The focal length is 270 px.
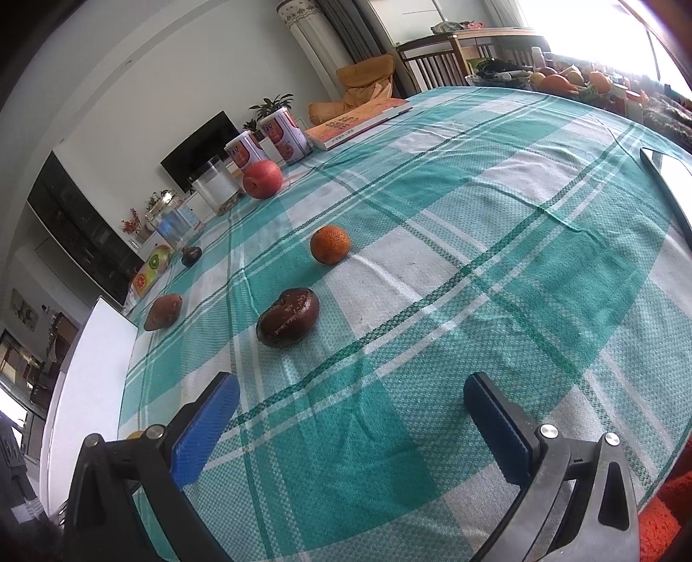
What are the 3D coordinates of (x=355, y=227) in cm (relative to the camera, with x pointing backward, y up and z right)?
(-23.5, 6.3, 0.4)

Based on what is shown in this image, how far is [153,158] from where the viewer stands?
1965 millimetres

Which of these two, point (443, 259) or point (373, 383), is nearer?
point (373, 383)

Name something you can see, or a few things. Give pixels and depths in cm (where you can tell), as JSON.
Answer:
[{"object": "orange", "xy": [330, 244], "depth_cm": 19.9}, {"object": "phone", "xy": [668, 182]}, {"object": "dark fruit", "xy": [289, 318], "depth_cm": 16.0}]

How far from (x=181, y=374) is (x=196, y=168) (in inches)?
112.74

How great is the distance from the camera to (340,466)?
0.111m

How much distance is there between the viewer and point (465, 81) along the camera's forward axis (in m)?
1.307

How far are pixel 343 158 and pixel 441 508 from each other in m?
0.424

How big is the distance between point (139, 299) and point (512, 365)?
0.662 m

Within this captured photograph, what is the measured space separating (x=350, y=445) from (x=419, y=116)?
18.81 inches

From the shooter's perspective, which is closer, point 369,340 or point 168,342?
point 369,340

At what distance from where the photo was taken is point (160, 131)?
6.054 ft

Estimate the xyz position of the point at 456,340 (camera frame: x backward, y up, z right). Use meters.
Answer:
(-0.127, -0.022, 0.054)

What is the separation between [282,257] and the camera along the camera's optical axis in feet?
0.855

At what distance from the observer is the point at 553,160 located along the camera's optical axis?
17.3 centimetres

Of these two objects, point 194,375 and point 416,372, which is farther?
point 194,375

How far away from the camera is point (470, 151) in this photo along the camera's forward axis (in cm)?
23.7

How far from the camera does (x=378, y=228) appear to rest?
0.715ft
